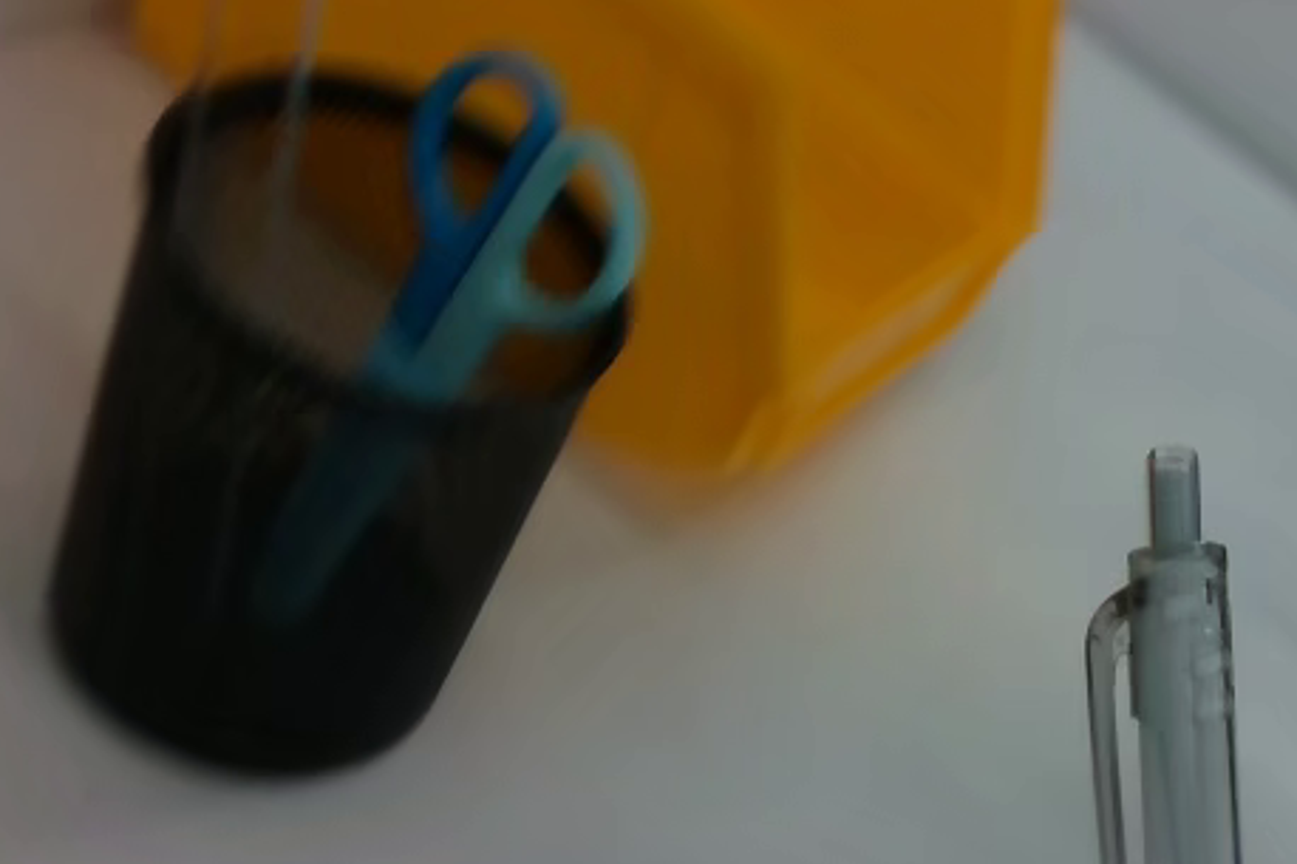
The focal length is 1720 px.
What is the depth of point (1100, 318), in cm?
59.2
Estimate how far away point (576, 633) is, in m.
0.392
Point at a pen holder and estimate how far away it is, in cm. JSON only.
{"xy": [276, 494], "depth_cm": 28.6}
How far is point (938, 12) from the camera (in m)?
0.458
